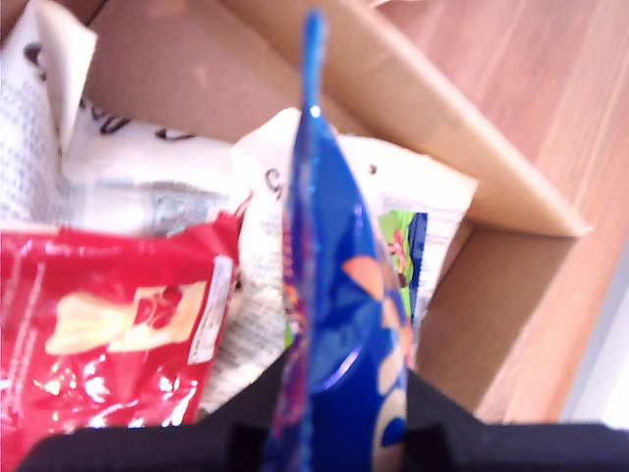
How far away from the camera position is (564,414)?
31.0cm

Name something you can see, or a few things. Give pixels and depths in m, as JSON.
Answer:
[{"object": "box", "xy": [472, 148], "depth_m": 0.188}]

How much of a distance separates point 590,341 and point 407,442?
11.95 inches

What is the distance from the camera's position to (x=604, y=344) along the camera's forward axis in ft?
1.043

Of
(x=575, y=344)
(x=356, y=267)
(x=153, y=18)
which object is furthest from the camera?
(x=575, y=344)

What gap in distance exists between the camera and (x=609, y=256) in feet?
1.037

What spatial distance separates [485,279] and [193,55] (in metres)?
0.176

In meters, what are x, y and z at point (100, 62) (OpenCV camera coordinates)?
(-0.088, -0.072, 0.179)

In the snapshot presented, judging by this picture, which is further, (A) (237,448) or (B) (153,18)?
(B) (153,18)

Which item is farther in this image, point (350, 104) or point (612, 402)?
point (612, 402)

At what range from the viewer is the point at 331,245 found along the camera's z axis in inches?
2.90

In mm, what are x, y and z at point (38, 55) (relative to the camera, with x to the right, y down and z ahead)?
(-83, -55, 131)

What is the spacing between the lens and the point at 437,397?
0.088 meters

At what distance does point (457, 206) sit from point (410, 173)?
0.029 meters

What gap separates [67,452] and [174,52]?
0.566ft

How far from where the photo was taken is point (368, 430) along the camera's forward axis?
2.84 inches

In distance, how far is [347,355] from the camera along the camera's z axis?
0.233 feet

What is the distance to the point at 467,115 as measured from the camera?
0.570ft
